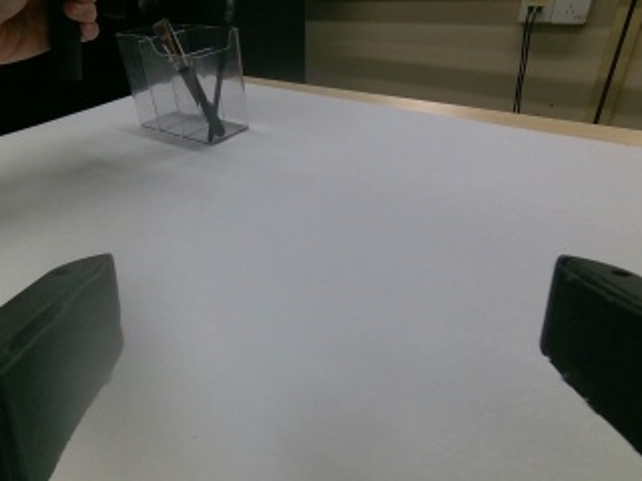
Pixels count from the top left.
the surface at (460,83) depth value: 149.1 centimeters.
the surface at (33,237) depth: 30.5 centimeters.
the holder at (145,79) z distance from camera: 43.9 centimeters.
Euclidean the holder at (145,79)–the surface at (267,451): 40.3 centimeters.
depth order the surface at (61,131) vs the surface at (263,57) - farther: The surface at (263,57).
